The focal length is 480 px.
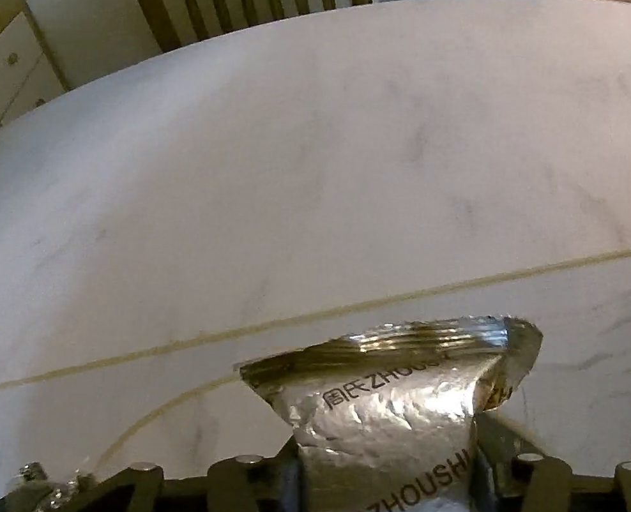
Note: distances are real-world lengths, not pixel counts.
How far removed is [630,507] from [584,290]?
140 millimetres

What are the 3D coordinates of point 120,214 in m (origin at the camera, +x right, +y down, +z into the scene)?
(-0.118, -0.028, 0.271)

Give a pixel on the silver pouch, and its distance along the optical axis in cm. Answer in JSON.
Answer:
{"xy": [394, 421], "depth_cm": 10.9}

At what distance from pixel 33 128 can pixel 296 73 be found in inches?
10.38

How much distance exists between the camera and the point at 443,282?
196 mm

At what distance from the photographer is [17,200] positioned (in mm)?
320

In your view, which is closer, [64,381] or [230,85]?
[64,381]

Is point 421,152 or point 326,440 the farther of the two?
point 421,152

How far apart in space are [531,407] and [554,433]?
0.53 inches

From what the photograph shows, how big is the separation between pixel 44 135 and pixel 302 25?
0.241 metres

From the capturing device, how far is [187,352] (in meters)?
0.204

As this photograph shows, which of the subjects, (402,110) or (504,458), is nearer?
(504,458)

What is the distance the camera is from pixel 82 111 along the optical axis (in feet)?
1.219

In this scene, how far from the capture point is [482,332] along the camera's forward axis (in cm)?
11.9

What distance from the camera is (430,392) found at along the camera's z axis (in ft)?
0.365

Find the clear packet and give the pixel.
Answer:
[49,481]

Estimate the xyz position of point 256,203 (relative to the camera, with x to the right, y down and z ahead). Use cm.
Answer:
(-3.1, -2.8, 24.8)

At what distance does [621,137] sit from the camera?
22.9 centimetres

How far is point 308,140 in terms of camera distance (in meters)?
0.270
